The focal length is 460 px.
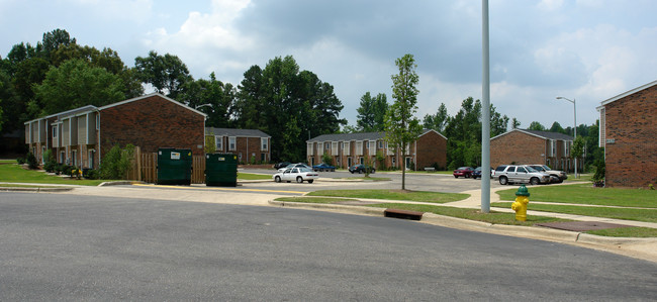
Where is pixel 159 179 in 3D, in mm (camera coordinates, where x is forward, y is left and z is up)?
(27375, 10172, -1700)

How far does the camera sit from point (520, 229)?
10711mm

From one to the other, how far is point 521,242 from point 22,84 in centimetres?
9116

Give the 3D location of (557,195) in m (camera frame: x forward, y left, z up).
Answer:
(21.53, -10.82, -2.10)

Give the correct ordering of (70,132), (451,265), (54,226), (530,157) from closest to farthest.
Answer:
(451,265), (54,226), (70,132), (530,157)

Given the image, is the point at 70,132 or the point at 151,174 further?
the point at 70,132

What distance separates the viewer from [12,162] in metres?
63.9

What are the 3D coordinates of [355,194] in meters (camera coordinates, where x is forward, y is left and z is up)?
(19.62, -1.15, -1.87)

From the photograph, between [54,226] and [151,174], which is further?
[151,174]

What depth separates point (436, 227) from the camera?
1138 centimetres

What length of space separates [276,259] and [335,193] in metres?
13.3

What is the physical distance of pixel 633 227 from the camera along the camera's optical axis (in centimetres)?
1061

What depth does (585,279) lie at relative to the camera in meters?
6.21

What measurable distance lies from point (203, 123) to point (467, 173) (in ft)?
91.6

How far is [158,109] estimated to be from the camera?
40.8 meters

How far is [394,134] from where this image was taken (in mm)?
22312

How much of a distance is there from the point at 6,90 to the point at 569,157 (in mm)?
91993

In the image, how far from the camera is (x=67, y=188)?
21156mm

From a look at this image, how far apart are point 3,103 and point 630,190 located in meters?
86.7

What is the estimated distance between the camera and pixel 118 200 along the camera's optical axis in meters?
16.4

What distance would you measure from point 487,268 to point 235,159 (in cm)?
2357

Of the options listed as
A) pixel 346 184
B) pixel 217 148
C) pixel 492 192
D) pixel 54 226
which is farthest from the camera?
pixel 217 148
